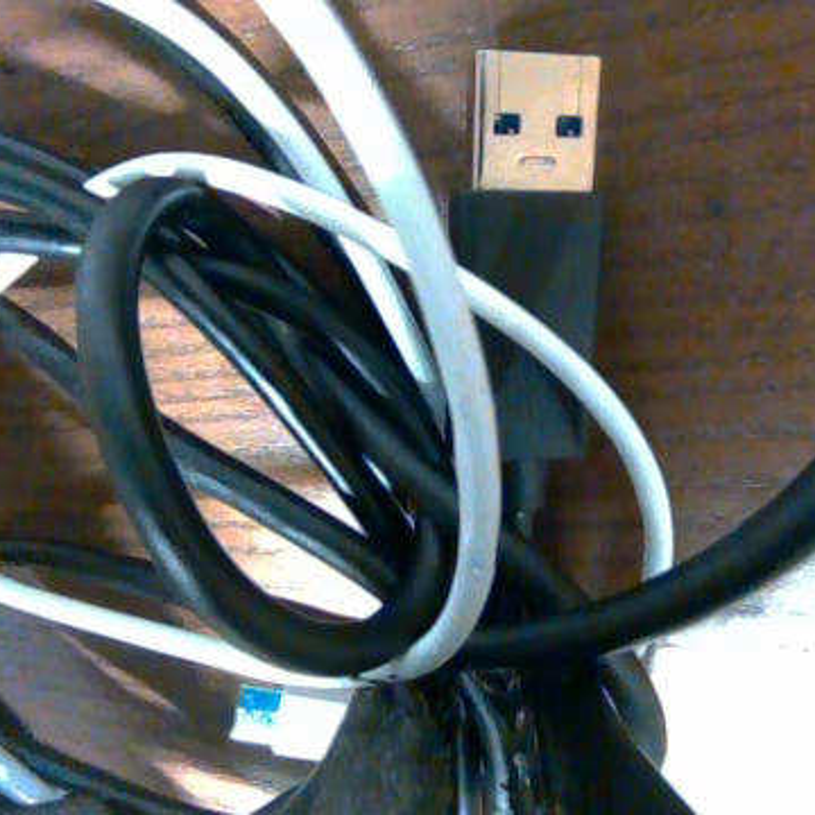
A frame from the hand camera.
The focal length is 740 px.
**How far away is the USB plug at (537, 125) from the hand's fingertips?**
6.7 cm.

